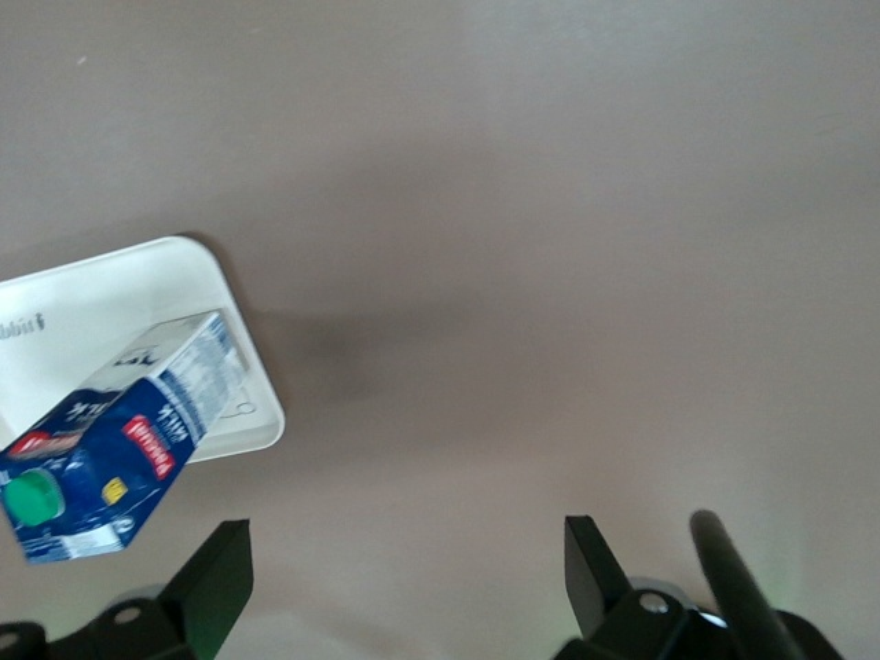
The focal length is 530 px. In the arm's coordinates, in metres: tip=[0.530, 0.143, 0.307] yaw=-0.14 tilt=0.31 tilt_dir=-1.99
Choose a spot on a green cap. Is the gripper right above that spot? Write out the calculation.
Green cap: at (35, 501)
Where the gripper would land: (458, 253)
Error right in the picture ≈ -0.239 m
Error up in the picture ≈ -0.093 m
Picture right, in the arm's axes = (cos(yaw), sin(yaw)) = (cos(-0.14), sin(-0.14)) = (0.990, -0.140)
Picture up, in the arm's axes = (-sin(yaw), cos(yaw)) = (0.140, 0.990)
Move = error right × picture right + error up × picture up = -0.239 × (0.990, -0.140) + (-0.093) × (0.140, 0.990) = (-0.250, -0.059) m
Goal = tip + move = (0.530, 0.143) + (-0.250, -0.059) = (0.280, 0.084) m
Length of the move = √((-0.250)² + (-0.059)²) = 0.257 m
Lined up (within 0.02 m)? 0.257 ≥ 0.02, so no
